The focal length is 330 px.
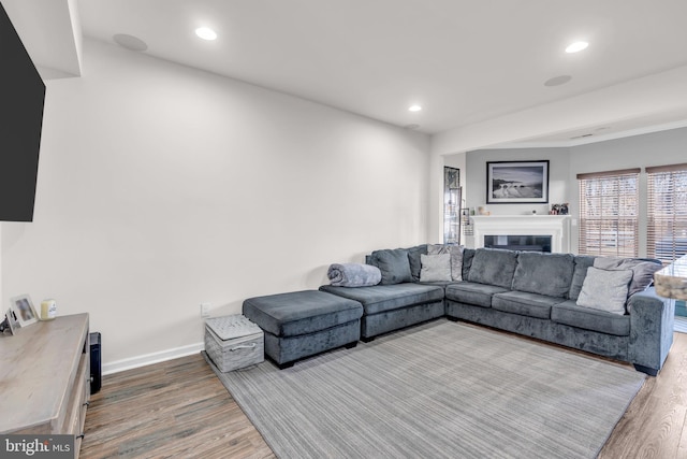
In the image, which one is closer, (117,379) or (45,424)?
(45,424)

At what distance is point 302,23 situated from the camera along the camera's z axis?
7.90ft

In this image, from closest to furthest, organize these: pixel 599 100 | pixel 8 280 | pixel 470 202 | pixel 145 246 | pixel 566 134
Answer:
1. pixel 8 280
2. pixel 145 246
3. pixel 599 100
4. pixel 566 134
5. pixel 470 202

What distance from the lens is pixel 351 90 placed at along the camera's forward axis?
3.65 m

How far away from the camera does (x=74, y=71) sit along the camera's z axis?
2.46m

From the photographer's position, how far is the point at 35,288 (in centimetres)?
239

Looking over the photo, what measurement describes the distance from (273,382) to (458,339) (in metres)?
2.00

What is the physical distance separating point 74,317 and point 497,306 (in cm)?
386

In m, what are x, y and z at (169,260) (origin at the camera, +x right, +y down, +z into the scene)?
(-1.57, 0.28, 2.94)

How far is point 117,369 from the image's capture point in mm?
2682

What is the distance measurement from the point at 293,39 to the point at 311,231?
6.69 ft

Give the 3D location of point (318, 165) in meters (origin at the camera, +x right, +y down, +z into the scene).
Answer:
(-0.31, -0.79, 3.99)

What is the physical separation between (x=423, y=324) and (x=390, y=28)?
10.2 ft

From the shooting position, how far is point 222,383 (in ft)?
8.29

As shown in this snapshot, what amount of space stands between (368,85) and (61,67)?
262 centimetres

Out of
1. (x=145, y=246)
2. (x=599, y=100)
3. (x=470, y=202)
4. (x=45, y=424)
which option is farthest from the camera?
(x=470, y=202)

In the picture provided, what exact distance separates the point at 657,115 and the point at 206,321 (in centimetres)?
529

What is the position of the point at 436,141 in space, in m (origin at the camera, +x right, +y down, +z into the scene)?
(1.55, -1.47, 5.44)

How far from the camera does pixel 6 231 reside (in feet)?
7.41

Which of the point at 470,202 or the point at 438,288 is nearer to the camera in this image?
the point at 438,288

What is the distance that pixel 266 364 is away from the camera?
9.25 feet

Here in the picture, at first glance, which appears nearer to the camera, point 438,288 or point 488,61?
point 488,61

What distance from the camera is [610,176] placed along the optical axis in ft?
18.6
